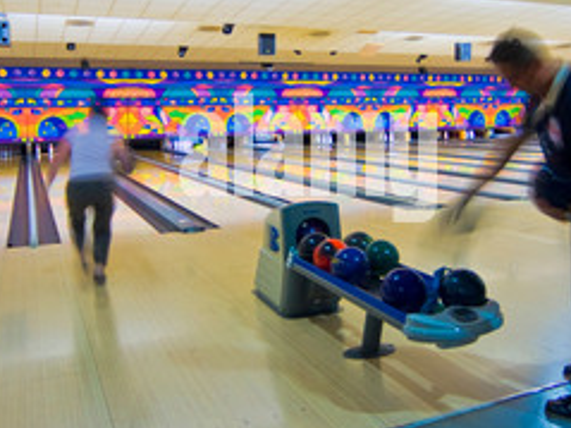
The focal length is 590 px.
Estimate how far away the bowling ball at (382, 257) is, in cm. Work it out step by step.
Edge pixels: (381, 239), (381, 276)
Actual span ≈ 16.5 cm
Span in pixels = 276 − 239 = 37 px
Distance = focal length × actual span ÷ span in pixels = 590 × 16.5 ÷ 37 = 263.1 cm
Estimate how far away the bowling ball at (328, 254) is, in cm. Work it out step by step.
Edge pixels: (338, 238), (318, 268)
Actual span ≈ 16.0 cm
Span in pixels = √((338 − 318)² + (268 − 238)²) = 36 px
Distance = focal length × actual span ÷ span in pixels = 590 × 16.0 ÷ 36 = 262.2 cm
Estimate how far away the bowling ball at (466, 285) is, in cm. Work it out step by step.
Edge pixels: (438, 289), (486, 289)
Actual span ≈ 17.2 cm
Span in pixels = 486 − 438 = 48 px
Distance = focal length × actual span ÷ span in pixels = 590 × 17.2 ÷ 48 = 211.4 cm
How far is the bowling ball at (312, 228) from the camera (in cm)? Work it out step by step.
Edge pixels: (295, 235), (328, 226)
Actual span ≈ 17.5 cm
Span in pixels = √((328 − 295)² + (235 − 226)²) = 34 px
Distance = focal length × actual span ÷ span in pixels = 590 × 17.5 ÷ 34 = 303.7 cm
